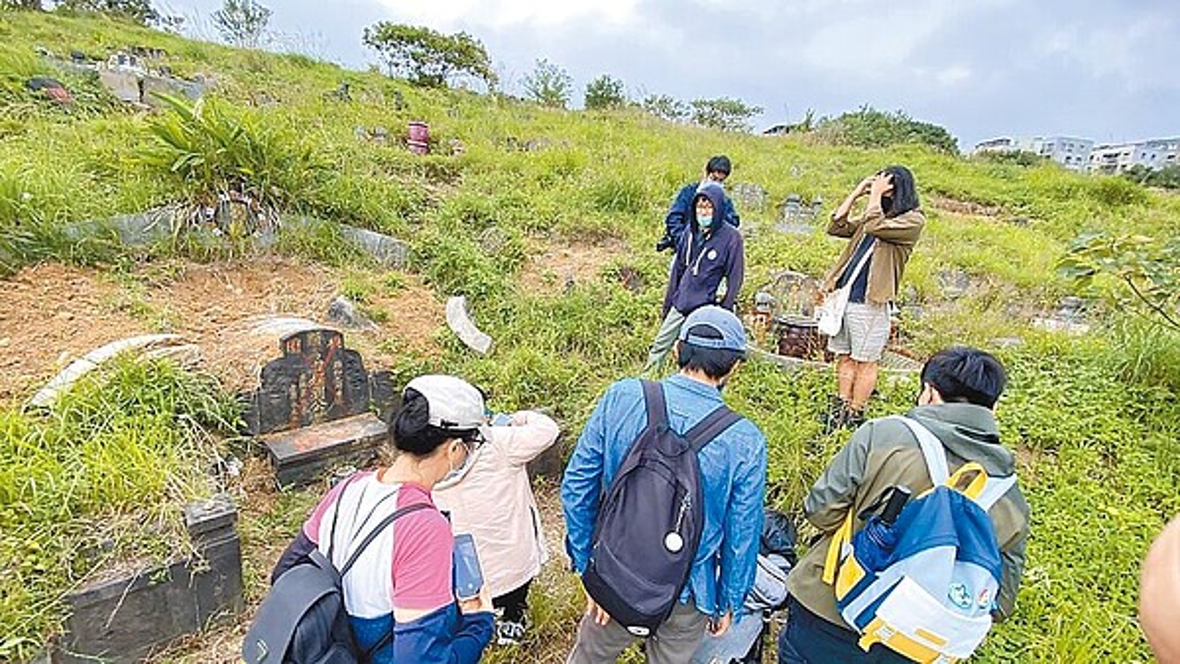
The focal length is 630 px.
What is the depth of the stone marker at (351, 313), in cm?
429.3
